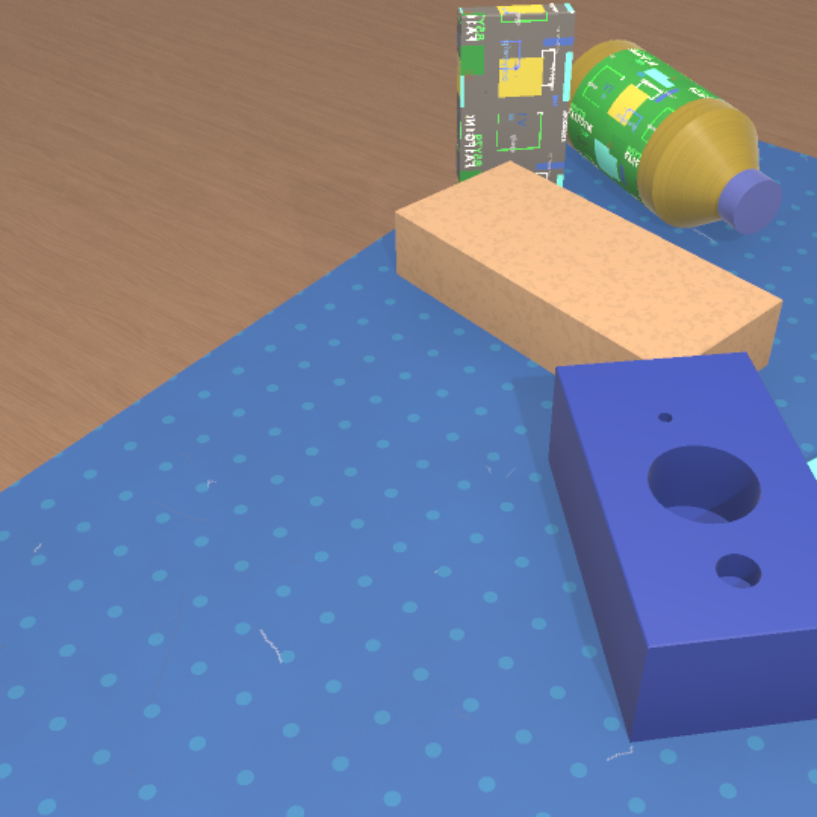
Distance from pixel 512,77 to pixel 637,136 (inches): 3
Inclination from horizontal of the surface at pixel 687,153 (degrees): 58
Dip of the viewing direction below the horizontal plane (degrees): 40
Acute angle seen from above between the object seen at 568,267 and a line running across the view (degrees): 49
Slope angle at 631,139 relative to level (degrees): 69
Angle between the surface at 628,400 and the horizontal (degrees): 0
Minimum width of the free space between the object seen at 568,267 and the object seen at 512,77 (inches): 1
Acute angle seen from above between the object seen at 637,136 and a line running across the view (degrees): 65
